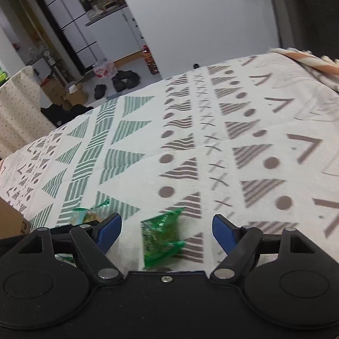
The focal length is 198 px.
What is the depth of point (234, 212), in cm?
18.1
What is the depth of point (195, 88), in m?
0.342
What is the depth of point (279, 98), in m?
0.238
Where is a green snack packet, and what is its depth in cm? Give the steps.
Position in the image: (161, 233)
Edge pixels: (142, 240), (178, 237)
Apparent size = sqrt((178 - 142)^2 + (240 - 237)^2) = 36 px
Physical size ≈ 3.2 cm
Distance from the camera = focal length * physical size / apparent size = 198 * 3.2 / 36 = 17.6 cm
